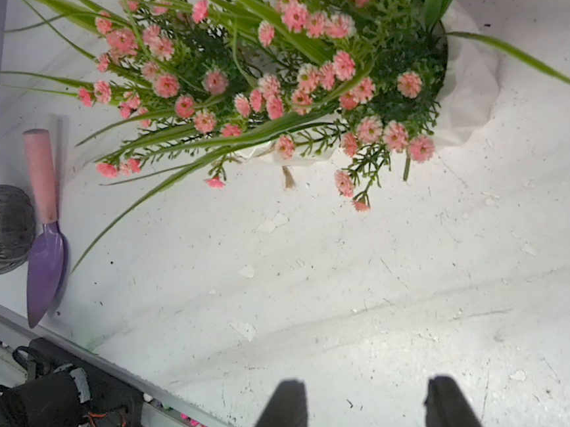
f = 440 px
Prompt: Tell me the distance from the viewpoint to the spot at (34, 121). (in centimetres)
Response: 62.3 centimetres

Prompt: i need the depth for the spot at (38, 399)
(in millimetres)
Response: 508 millimetres

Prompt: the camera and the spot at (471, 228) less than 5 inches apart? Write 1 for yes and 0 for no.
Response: 0

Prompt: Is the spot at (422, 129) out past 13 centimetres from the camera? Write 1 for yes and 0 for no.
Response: 1

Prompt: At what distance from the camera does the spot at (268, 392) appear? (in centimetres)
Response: 39.7 centimetres

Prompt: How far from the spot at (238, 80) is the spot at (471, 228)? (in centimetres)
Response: 17.6 centimetres

